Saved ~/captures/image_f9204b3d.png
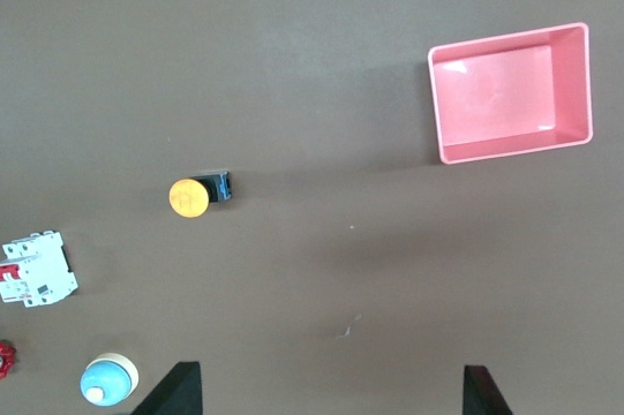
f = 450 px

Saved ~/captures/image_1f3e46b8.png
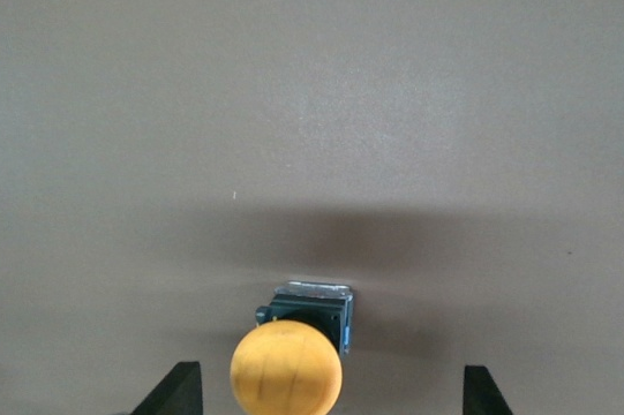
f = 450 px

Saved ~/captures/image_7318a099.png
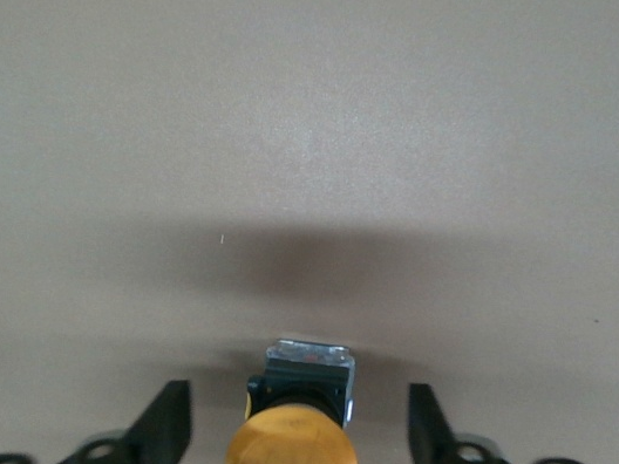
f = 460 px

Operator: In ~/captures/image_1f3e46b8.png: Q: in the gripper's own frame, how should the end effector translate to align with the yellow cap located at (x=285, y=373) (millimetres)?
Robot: About 17 millimeters to the left and 6 millimeters up.
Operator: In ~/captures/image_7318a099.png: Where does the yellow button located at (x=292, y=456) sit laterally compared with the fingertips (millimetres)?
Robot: Approximately 1 millimeter to the left.
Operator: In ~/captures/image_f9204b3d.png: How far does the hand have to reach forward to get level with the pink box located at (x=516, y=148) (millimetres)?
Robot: 288 millimeters.
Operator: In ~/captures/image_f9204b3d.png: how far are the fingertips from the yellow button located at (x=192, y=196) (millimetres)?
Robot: I'd put it at 327 millimeters.
